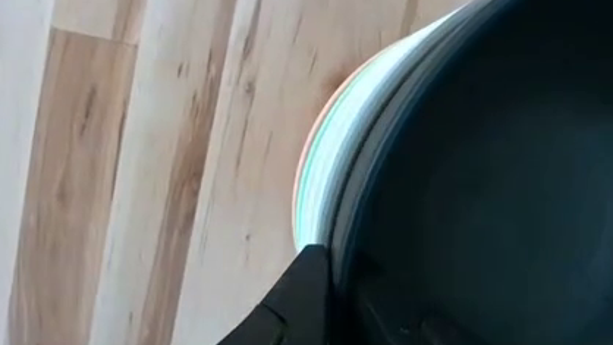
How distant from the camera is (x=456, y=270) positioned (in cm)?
13.4

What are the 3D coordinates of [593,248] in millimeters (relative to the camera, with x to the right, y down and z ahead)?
(85, 23, 141)

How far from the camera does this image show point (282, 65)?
0.828 ft

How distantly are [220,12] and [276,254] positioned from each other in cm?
13.2

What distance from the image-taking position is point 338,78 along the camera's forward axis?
10.12 inches

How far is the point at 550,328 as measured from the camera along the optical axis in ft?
0.465

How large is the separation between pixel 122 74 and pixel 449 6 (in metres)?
0.177

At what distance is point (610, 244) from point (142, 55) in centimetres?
21.7

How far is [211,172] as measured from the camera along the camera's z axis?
0.254 m

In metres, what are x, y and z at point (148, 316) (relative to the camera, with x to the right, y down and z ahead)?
(-0.087, 0.080, 0.258)

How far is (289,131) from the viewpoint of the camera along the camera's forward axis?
0.843ft

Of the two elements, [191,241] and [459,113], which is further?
[191,241]

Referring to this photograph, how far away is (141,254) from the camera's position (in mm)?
254

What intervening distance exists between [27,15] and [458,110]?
8.57 inches

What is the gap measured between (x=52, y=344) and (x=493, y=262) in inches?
9.27

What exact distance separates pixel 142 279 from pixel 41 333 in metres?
0.062

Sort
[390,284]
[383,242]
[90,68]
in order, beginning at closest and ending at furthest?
[390,284] → [383,242] → [90,68]

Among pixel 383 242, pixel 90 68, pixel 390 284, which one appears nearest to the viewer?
pixel 390 284

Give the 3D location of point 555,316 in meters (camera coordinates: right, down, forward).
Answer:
(0.074, 0.043, 0.141)

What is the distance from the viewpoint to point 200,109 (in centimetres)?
24.9

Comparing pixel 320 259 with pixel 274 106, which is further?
pixel 274 106

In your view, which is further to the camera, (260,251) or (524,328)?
(260,251)

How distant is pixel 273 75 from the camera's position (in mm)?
252
